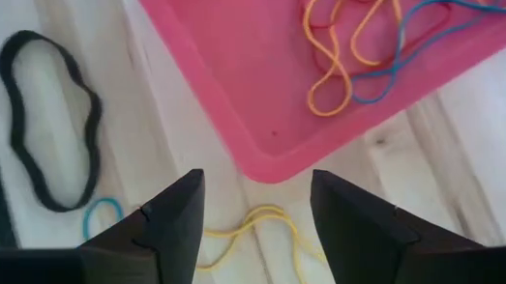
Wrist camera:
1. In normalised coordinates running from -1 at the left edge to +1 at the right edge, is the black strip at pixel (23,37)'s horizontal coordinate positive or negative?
Negative.
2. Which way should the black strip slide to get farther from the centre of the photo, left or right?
Left.
